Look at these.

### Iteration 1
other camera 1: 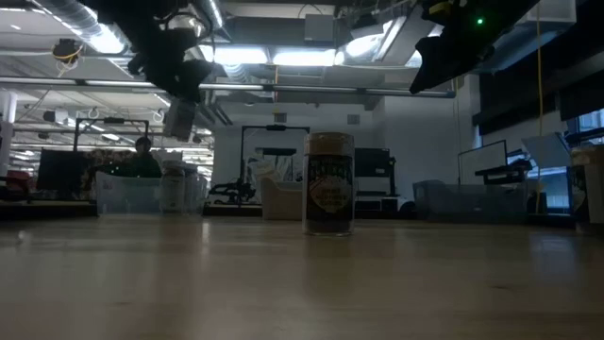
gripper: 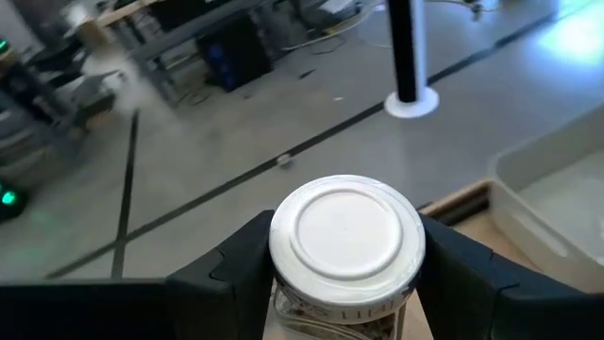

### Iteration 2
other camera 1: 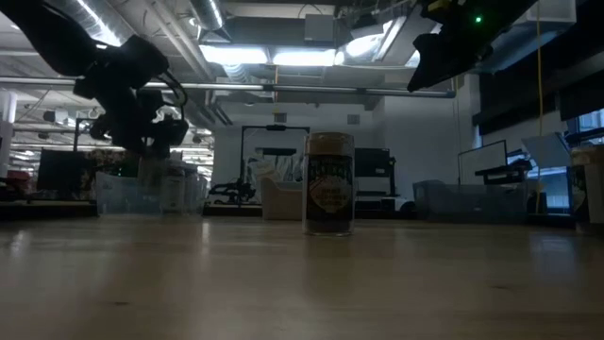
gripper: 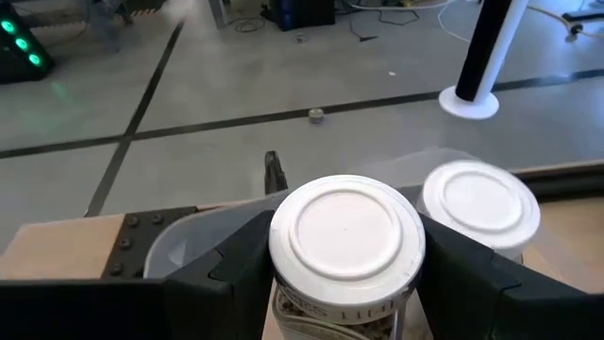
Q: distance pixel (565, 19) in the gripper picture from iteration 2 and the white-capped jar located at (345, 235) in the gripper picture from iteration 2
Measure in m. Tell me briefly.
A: It comes to 3.01 m.
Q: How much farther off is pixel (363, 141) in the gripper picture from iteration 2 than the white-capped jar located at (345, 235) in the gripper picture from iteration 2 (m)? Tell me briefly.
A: Just about 1.44 m.
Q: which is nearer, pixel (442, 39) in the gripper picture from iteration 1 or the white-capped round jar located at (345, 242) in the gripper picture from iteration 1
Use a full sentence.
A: It looks like the white-capped round jar located at (345, 242) in the gripper picture from iteration 1 is nearer.
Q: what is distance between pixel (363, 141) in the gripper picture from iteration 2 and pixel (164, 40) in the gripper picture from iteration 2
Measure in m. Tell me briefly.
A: Estimated: 2.06 m.
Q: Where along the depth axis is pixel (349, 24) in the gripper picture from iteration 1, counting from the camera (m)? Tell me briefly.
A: 2.78 m from the camera.
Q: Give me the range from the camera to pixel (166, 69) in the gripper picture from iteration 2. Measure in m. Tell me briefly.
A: Close to 2.25 m.
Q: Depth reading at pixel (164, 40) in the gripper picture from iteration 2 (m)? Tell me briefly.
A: Close to 2.58 m.
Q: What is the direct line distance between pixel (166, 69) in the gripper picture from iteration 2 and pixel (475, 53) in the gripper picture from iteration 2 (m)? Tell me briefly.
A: They're about 2.01 m apart.
